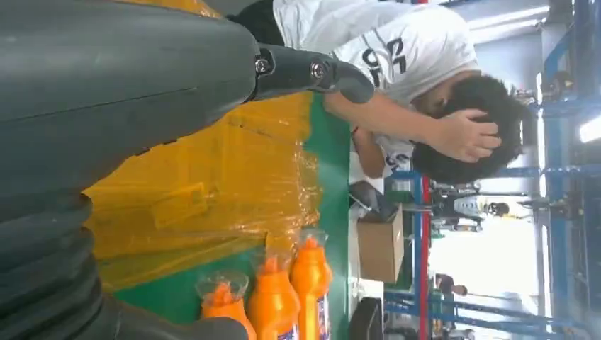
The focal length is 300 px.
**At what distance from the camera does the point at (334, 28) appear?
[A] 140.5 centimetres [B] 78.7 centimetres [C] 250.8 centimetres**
[B] 78.7 centimetres

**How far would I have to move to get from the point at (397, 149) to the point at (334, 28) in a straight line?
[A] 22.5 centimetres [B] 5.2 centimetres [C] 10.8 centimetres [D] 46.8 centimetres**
[D] 46.8 centimetres

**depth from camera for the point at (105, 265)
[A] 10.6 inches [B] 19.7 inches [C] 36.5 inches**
[A] 10.6 inches

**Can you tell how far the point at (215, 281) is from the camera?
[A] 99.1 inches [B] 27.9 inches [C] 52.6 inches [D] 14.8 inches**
[D] 14.8 inches

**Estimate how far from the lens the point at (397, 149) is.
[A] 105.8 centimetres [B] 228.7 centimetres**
[A] 105.8 centimetres

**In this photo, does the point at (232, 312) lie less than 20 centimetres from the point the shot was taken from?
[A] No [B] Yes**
[A] No

